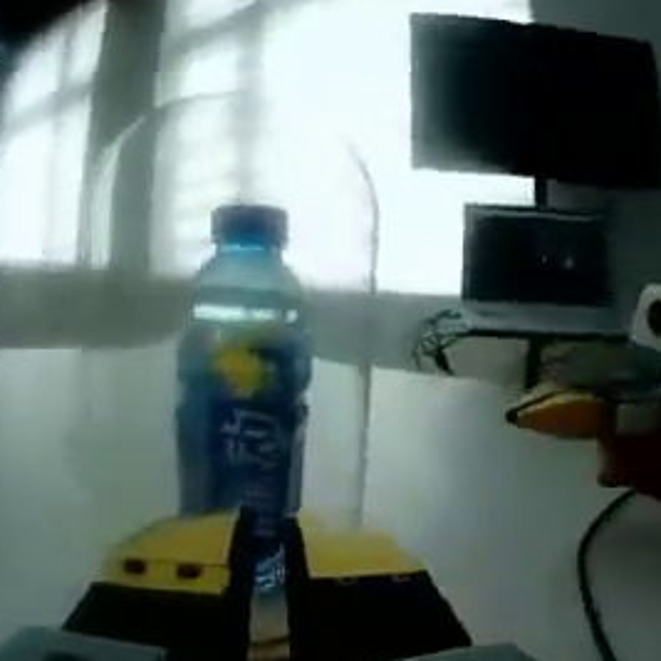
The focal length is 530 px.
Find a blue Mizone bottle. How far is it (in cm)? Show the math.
Position in the image: (243, 357)
Edge pixels: (180, 395), (303, 400)
Apparent size = √((303 - 180)² + (400 - 395)²) = 123 px
True size ≈ 6.2 cm
Distance = focal length × true size / apparent size = 530 × 6.2 / 123 = 26.7 cm
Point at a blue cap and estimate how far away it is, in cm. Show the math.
Position in the image: (256, 224)
Edge pixels: (214, 225), (285, 225)
Apparent size = 285 - 214 = 71 px
True size ≈ 3.6 cm
Distance = focal length × true size / apparent size = 530 × 3.6 / 71 = 26.9 cm
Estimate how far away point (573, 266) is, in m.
1.116
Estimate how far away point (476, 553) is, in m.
0.338
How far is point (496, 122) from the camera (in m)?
1.099
